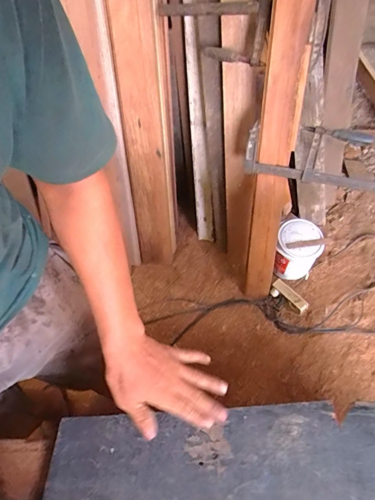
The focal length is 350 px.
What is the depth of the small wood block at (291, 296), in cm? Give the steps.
Opposite edges: (271, 283), (307, 309)
Actual span ≈ 17.0 cm
Span in pixels = √((307 - 271)² + (309 - 283)²) = 44 px
Distance = focal length × actual span / span in pixels = 350 × 17.0 / 44 = 135.2 cm
